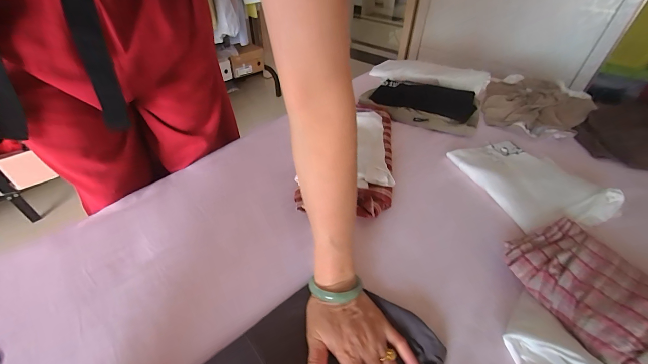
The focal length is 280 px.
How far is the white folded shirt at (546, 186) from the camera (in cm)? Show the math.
Opposite edges: (446, 154), (604, 221)
Actual span: about 32.8 cm
Span in the image = sqrt((604 - 446)^2 + (221 - 154)^2) = 172 px
Depth = focal length * actual span / span in the image = 280 * 32.8 / 172 = 53.4 cm
